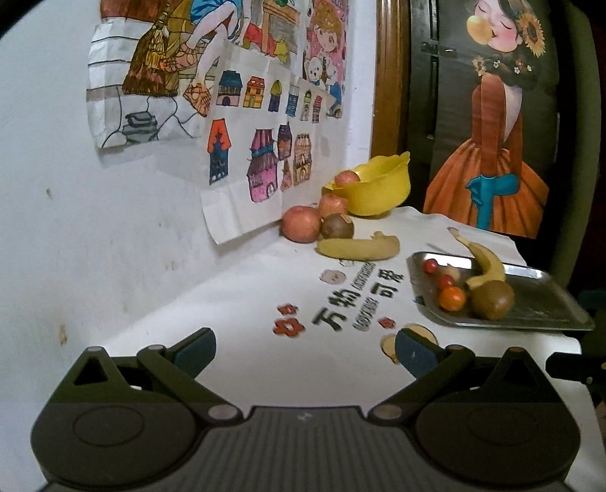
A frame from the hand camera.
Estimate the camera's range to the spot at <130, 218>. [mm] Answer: Roughly 227 mm
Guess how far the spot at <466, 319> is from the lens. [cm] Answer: Roughly 28 cm
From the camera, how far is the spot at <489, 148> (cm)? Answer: Roughly 83 cm
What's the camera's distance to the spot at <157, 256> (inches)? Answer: Roughly 11 in
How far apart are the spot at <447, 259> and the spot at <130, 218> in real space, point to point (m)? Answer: Roughly 0.46 m
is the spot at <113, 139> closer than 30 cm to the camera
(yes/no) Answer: Yes
